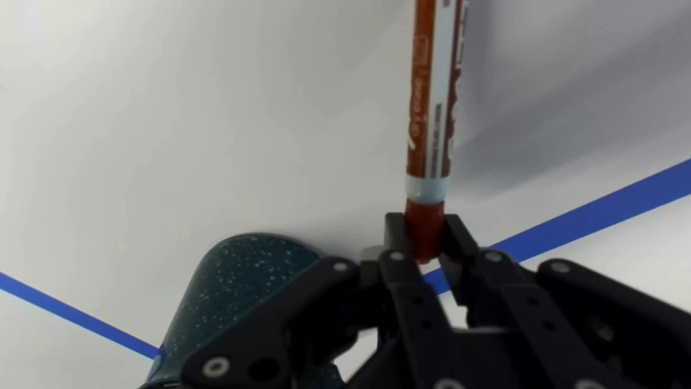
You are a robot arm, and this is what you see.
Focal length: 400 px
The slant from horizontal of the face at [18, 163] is 0 deg.
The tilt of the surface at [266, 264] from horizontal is 87 deg.
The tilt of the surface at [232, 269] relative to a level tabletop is 89 deg.
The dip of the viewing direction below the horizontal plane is 49 deg.
